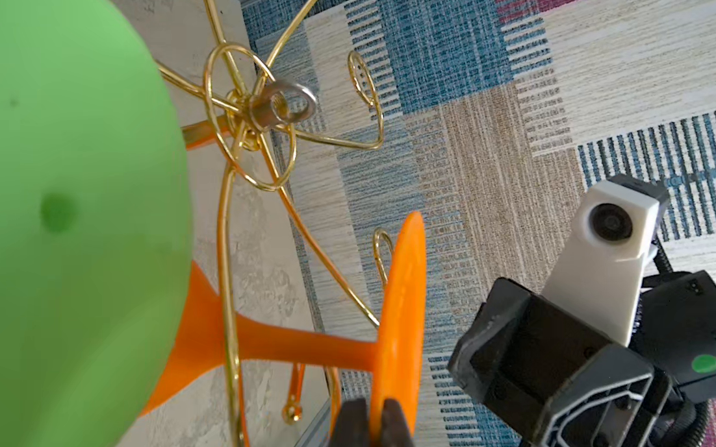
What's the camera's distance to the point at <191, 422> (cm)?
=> 53.7 centimeters
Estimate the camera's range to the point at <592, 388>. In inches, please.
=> 7.8 inches
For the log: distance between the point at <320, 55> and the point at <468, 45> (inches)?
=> 10.7 inches
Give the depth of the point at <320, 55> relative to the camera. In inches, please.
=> 31.1 inches
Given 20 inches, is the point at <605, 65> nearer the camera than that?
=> no
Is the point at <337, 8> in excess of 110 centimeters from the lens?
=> no
